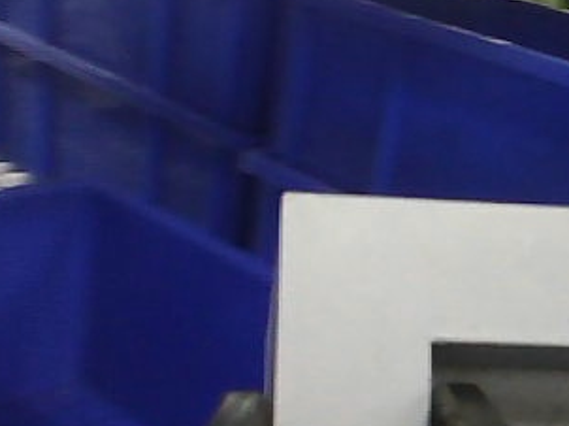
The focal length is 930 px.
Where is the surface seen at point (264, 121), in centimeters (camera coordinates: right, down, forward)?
(-1.8, -8.6, 87.8)

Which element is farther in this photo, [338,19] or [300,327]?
[338,19]

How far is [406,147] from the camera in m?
0.730

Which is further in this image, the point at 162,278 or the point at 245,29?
the point at 245,29

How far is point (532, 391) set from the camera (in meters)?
0.129

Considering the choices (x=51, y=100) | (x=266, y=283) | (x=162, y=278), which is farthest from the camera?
(x=51, y=100)

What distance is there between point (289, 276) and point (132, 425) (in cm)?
60.5

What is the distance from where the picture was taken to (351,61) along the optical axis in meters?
0.752

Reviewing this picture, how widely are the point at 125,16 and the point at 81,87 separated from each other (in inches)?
4.53

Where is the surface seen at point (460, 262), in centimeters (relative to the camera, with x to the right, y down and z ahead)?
(2.5, 0.7, 13.0)

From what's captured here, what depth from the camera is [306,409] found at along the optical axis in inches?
4.75

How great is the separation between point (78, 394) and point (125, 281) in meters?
0.117

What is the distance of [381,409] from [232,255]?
0.500m

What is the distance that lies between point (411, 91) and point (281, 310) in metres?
0.605

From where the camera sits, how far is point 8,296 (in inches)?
26.92

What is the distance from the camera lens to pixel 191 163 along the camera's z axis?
94.1 centimetres

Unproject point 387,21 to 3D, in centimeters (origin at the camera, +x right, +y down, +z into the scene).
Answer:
(7.9, -14.6, 70.9)

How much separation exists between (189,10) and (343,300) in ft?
2.654

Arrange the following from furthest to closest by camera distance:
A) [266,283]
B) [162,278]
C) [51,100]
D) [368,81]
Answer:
1. [51,100]
2. [368,81]
3. [162,278]
4. [266,283]

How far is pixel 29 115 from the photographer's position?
3.722ft

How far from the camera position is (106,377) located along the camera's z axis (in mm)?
719

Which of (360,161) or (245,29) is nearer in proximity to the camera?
(360,161)

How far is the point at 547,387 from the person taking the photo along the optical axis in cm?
12.9
